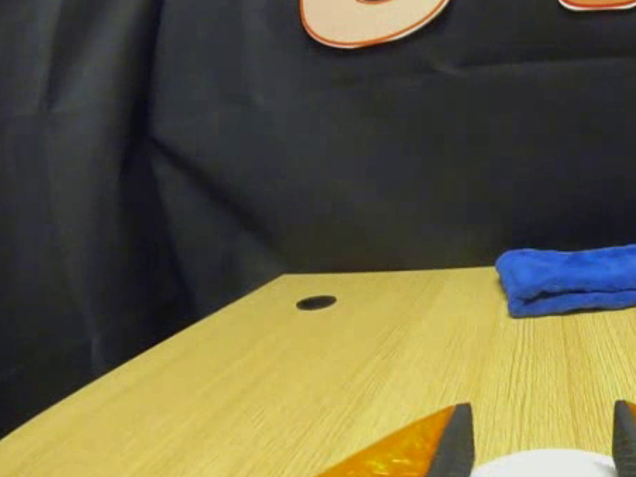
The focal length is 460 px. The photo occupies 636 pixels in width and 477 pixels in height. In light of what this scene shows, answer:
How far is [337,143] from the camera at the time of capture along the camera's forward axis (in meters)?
0.752

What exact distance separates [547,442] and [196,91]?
2.803ft

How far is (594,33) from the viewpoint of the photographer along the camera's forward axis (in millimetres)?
487

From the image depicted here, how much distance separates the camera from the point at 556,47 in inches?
20.69

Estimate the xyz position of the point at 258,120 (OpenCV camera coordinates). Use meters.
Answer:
(-0.122, -0.232, 0.805)

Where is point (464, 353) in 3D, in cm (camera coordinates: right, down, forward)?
(14.1, 13.4, 42.8)

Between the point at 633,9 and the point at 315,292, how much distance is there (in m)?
0.701

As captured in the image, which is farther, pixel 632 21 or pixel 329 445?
pixel 632 21

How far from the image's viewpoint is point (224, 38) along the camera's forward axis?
2.613 ft

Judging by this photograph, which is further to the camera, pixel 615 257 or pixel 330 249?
pixel 330 249

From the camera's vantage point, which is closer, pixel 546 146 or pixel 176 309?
pixel 546 146

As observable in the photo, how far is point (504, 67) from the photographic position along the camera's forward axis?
1.893 ft

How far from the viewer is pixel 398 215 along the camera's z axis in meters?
0.735

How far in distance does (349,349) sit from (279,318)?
171 mm

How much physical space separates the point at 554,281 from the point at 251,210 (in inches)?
22.98

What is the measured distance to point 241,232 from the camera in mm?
897

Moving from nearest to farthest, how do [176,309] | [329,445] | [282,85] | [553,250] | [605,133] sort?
1. [329,445]
2. [605,133]
3. [553,250]
4. [282,85]
5. [176,309]

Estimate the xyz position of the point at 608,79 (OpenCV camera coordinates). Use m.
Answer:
(0.384, -0.261, 0.496)

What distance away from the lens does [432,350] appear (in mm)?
452

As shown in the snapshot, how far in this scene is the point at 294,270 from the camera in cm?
88.4

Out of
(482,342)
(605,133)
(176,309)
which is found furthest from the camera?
(176,309)

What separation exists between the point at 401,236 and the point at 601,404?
1.647 feet

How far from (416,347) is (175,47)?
802mm
